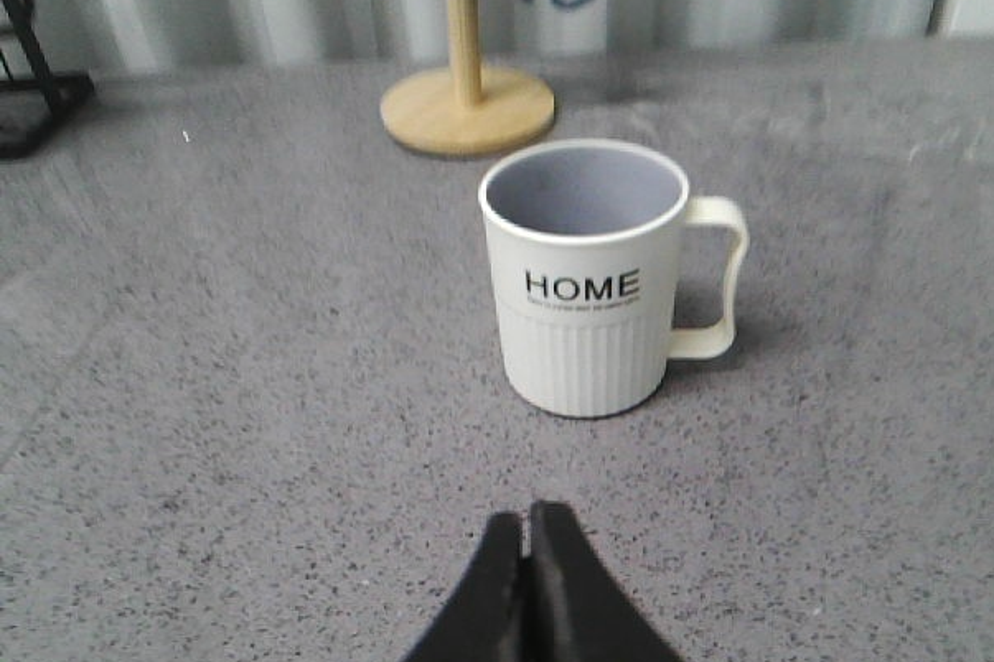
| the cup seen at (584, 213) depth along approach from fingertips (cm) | 26.8 |
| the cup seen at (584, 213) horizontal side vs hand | right |
